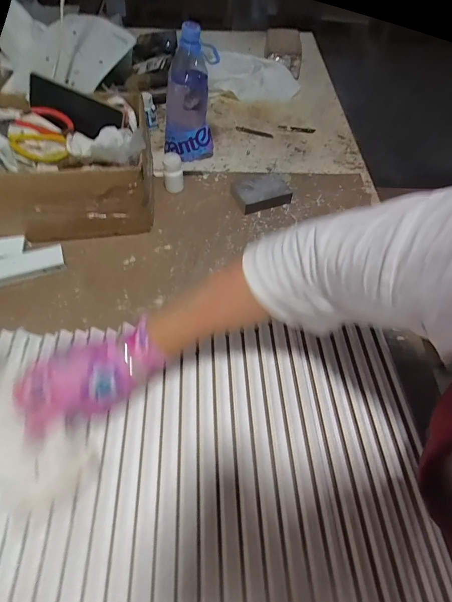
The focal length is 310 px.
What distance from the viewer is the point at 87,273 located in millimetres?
493

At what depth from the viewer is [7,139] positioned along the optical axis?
0.514 metres

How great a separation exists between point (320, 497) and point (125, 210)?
1.590 feet

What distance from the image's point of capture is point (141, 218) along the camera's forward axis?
533mm

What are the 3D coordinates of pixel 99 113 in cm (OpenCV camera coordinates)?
(-23.4, -34.6, 56.6)

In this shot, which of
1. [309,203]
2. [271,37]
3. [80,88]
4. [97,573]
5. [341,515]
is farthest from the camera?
[271,37]

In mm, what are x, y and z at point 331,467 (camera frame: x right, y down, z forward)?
(116, 183, 338)

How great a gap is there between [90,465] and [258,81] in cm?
112.4

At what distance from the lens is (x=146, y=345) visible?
12.59 inches

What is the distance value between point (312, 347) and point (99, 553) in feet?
1.000

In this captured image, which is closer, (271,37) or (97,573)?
(97,573)

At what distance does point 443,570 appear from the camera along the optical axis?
0.949 feet

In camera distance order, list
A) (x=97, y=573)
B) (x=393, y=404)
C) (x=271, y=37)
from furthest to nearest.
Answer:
(x=271, y=37) > (x=393, y=404) > (x=97, y=573)

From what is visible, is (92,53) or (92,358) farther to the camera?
(92,53)

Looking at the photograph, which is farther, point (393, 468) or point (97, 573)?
point (393, 468)

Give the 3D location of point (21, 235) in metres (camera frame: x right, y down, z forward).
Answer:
(-0.342, -0.110, 0.513)

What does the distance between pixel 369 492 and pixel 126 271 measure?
44.3 cm

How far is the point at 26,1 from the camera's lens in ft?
3.755

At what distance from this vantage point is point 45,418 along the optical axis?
0.297m

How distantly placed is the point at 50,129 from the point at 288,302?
532mm

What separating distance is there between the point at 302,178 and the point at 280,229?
15.2cm

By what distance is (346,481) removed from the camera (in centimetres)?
33.0

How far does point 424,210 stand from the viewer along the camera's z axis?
0.215 metres
